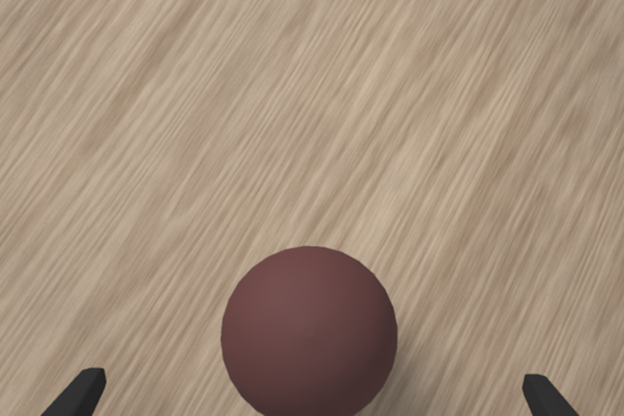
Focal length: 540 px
What up/down adjustment of the end effector, in its own frame, centers it on point 606,69 (m)? No need to be exact.

0.03 metres up.

In gripper-forward terms, how far away is the ball from the tips (m)? No need to be exact.

0.04 metres.

In the end effector's frame, where vertically is point 220,72 compared with the gripper's line of pointing (m)? No need to be exact.

0.03 metres up.

How far in front of the end effector tip, along its axis, is point 606,69 (m)? No need to be exact.

0.15 metres.

Point 91,299 sits on which side of the fingers, left or right?

Left.

